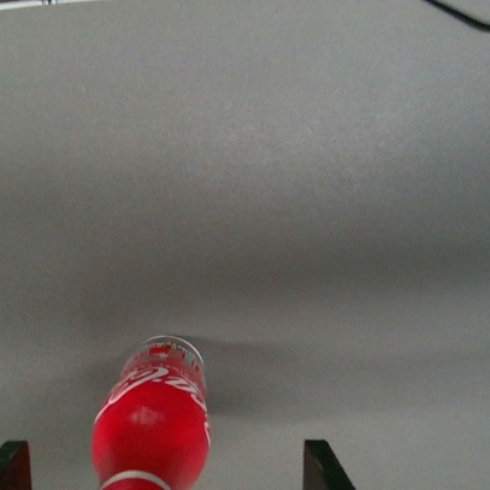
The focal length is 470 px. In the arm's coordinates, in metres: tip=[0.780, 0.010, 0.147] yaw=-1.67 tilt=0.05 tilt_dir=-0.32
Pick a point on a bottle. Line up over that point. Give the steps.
Bottle: at (152, 426)
Spot straight below the gripper: (161, 449)
Gap right in the image ≈ -0.004 m
Gap up in the image ≈ 0.004 m
Image right, in the arm's axes = (cos(yaw), sin(yaw)) = (cos(-1.67), sin(-1.67)) = (-0.099, -0.995)
Image up, in the arm's axes = (-sin(yaw), cos(yaw)) = (0.995, -0.099)
Move = gap right × image right + gap up × image up = -0.004 × (-0.099, -0.995) + 0.004 × (0.995, -0.099) = (0.004, 0.004) m
Target = tip + move = (0.780, 0.010) + (0.004, 0.004) = (0.784, 0.014) m
Length of the move = √(0.004² + 0.004²) = 0.006 m
Already lined up (within 0.02 m)? 0.006 < 0.02, so yes
